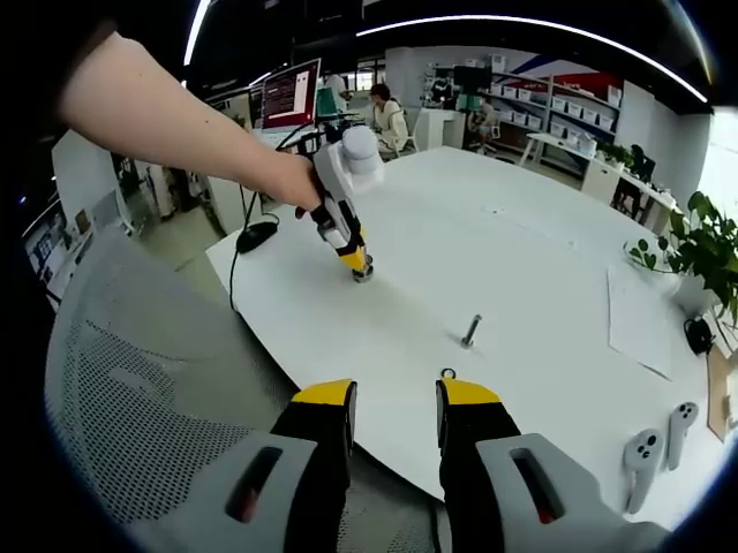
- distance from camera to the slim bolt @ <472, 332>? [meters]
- 0.28 m.
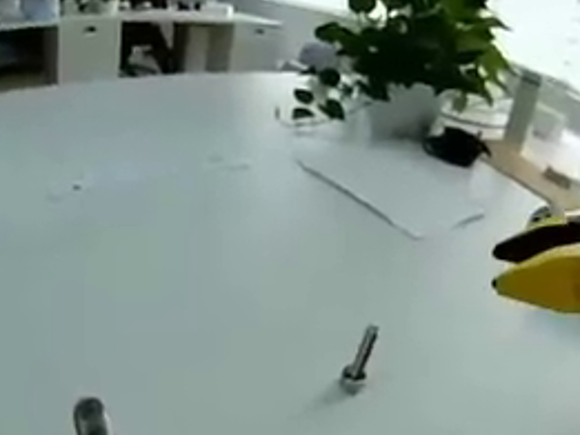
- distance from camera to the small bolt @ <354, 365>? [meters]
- 0.34 m.
